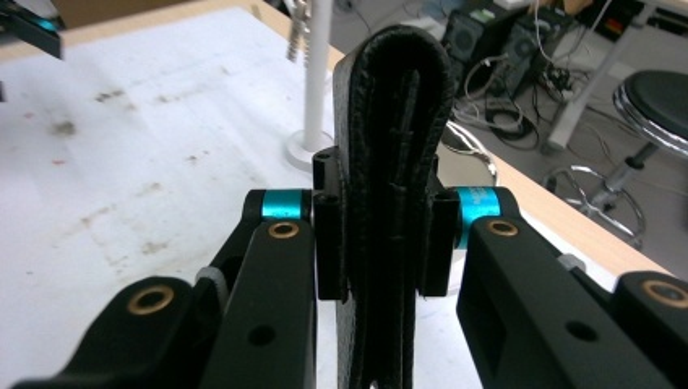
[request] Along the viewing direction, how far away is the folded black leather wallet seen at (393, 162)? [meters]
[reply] 0.082 m
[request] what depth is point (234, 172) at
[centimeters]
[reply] 39.3 cm
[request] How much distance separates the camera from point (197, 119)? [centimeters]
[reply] 44.2 cm
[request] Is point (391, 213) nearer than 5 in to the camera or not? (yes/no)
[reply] yes
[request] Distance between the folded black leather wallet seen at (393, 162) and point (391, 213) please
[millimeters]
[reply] 12 mm
